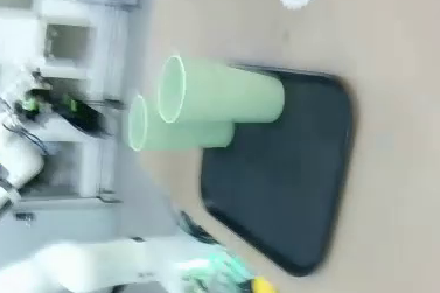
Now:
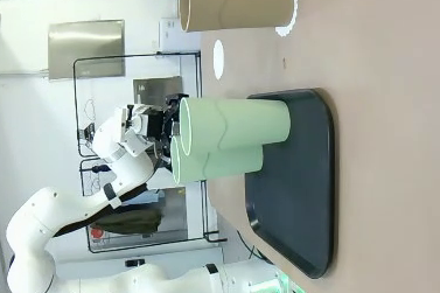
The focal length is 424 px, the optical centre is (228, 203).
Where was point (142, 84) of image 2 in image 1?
[56, 30]
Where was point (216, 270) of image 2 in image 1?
[139, 244]
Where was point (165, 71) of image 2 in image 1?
[81, 19]
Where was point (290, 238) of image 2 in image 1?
[260, 227]
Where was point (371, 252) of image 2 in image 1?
[382, 262]
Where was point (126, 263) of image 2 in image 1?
[16, 214]
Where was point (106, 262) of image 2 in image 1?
out of view
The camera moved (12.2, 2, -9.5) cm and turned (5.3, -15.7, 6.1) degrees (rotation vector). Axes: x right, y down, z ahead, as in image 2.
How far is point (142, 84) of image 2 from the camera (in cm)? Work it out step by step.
Match in image 1: (56, 30)
Lens distortion: too large to triangulate
Estimated depth ~ 416.0 cm
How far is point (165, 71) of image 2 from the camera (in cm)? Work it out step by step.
Match in image 1: (81, 19)
Lens distortion: too large to triangulate
Estimated depth ~ 419.2 cm
